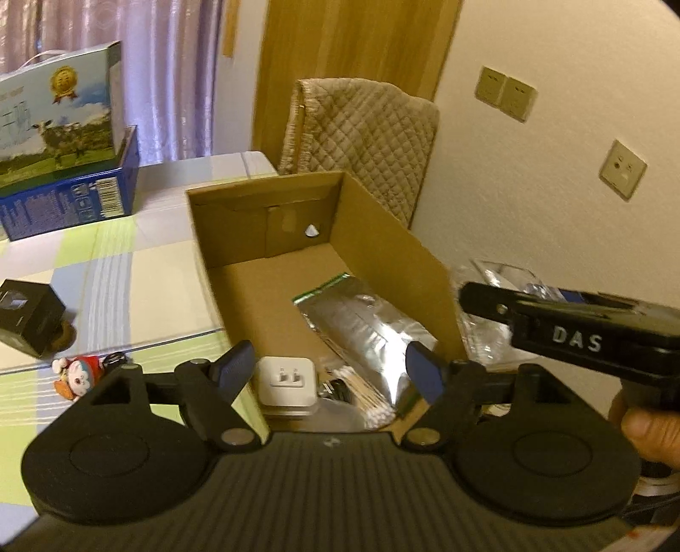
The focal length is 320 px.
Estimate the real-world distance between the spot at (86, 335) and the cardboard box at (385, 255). 0.378 metres.
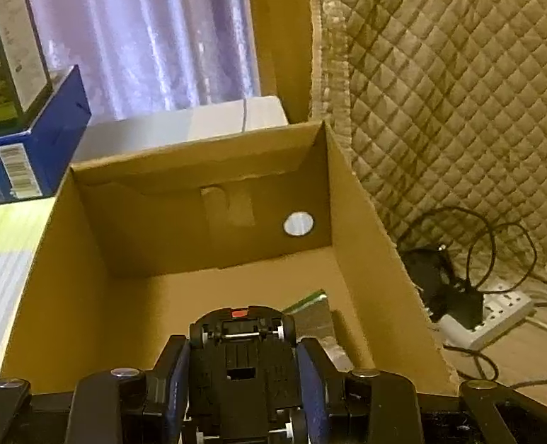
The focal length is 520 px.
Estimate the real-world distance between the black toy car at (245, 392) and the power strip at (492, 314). 0.718 metres.
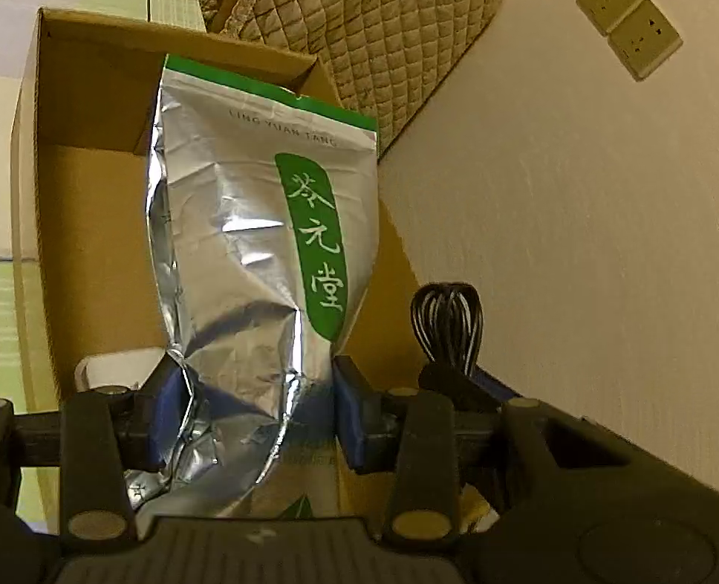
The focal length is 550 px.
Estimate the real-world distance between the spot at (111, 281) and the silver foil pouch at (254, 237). 0.252 metres.
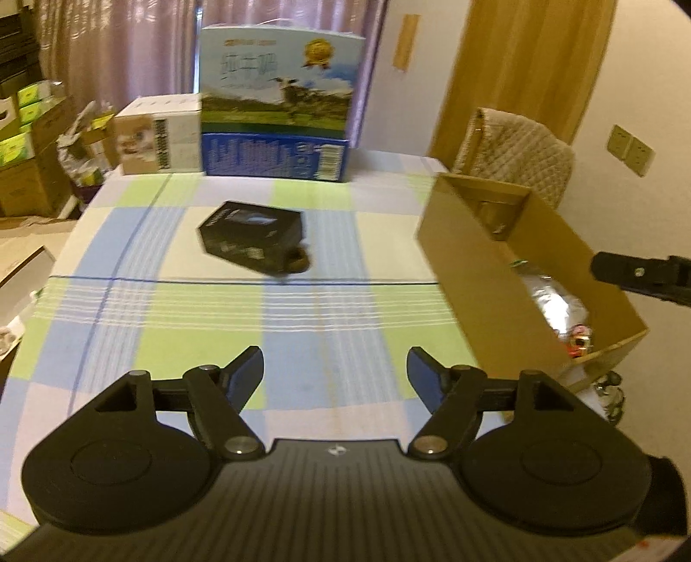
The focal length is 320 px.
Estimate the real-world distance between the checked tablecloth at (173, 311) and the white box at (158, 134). 0.357 metres.
